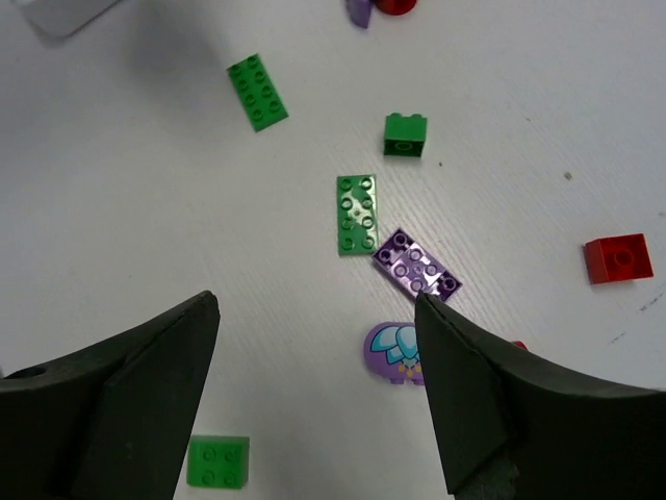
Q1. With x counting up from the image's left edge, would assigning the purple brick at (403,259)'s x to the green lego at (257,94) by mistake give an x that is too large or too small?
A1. Too large.

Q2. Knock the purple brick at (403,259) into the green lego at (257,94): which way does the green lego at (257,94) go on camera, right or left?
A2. Left.

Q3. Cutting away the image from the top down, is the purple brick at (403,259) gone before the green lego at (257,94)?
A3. No.

